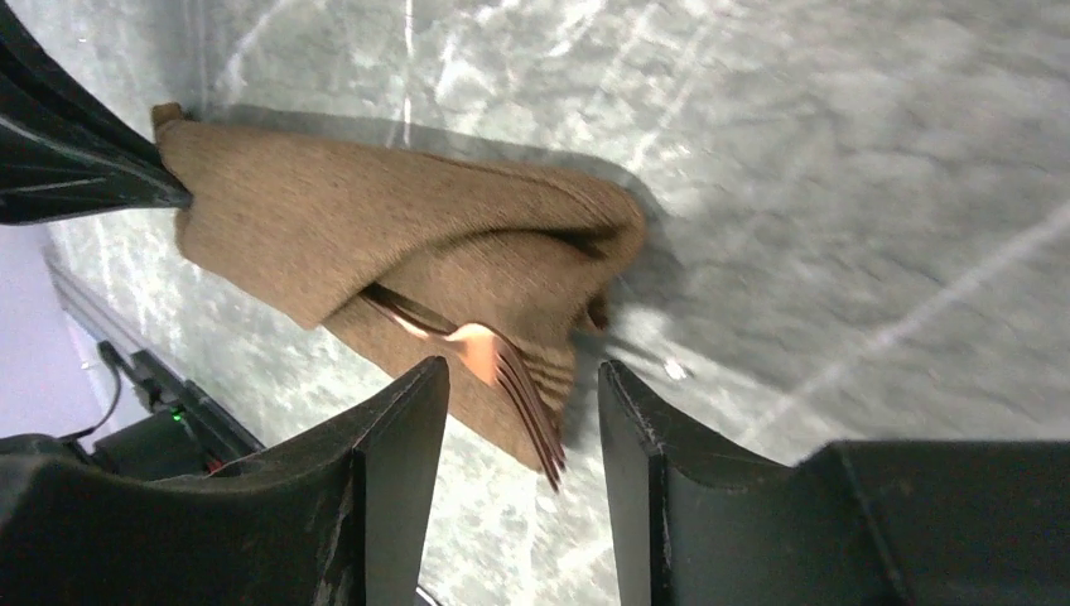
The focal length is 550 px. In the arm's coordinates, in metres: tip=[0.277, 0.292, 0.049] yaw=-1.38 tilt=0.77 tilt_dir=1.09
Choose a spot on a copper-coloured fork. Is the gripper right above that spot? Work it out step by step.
Copper-coloured fork: pixel (505, 368)
Going straight down, the gripper lands at: (560, 345)
Error right in the image ≈ -0.019 m
Error up in the image ≈ -0.013 m
Image right, in the arm's axes = (cos(yaw), sin(yaw)) = (cos(-1.38), sin(-1.38)) = (0.190, -0.982)
Image up, in the arm's axes = (-sin(yaw), cos(yaw)) = (0.982, 0.190)
Move = error right × image right + error up × image up = -0.019 × (0.190, -0.982) + (-0.013) × (0.982, 0.190) = (-0.016, 0.016) m
Target = tip + move = (0.277, 0.292) + (-0.016, 0.016) = (0.261, 0.308) m
Distance to move = √((-0.016)² + 0.016²) = 0.023 m
Lined up (within 0.02 m)? 0.023 ≥ 0.02, so no
